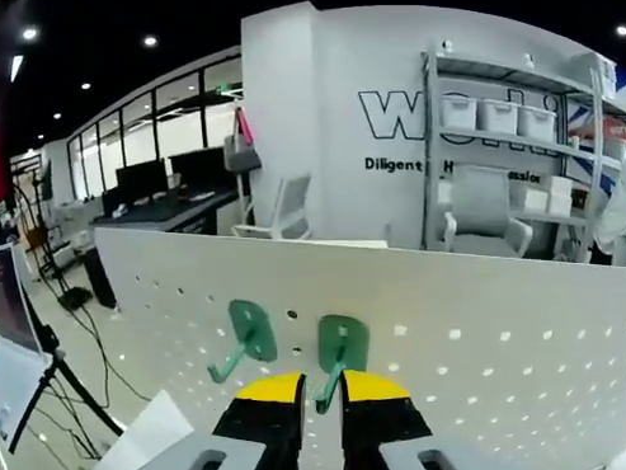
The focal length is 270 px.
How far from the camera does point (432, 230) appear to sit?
1.870m

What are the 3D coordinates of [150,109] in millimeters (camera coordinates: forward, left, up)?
(3448, 2649, 2062)

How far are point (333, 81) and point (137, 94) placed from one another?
3.508 metres

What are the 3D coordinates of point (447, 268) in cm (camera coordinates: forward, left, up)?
(9.4, -5.2, -1.3)

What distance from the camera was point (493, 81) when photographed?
1.729m

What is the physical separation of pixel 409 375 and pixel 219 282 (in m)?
0.112

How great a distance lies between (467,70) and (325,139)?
57.08 inches

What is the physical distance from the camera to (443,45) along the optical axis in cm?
138.2

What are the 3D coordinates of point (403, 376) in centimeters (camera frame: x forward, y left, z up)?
(12.0, -4.7, -7.4)

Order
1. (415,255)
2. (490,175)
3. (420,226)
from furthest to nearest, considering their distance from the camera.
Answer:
1. (420,226)
2. (490,175)
3. (415,255)

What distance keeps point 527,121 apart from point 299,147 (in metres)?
1.894

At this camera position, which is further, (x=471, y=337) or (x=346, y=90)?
(x=346, y=90)

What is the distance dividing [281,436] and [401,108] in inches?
99.82

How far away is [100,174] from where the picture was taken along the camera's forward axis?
4112 millimetres

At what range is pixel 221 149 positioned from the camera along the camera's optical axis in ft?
10.072

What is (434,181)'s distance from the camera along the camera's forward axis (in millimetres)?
1757

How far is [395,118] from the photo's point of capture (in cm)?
219.2

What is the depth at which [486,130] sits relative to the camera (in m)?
1.495

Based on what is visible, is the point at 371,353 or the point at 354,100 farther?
the point at 354,100

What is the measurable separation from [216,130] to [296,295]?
3628 mm

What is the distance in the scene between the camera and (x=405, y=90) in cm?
207.4

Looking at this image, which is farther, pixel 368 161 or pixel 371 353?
pixel 368 161

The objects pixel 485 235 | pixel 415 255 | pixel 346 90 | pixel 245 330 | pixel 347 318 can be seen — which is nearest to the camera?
pixel 415 255
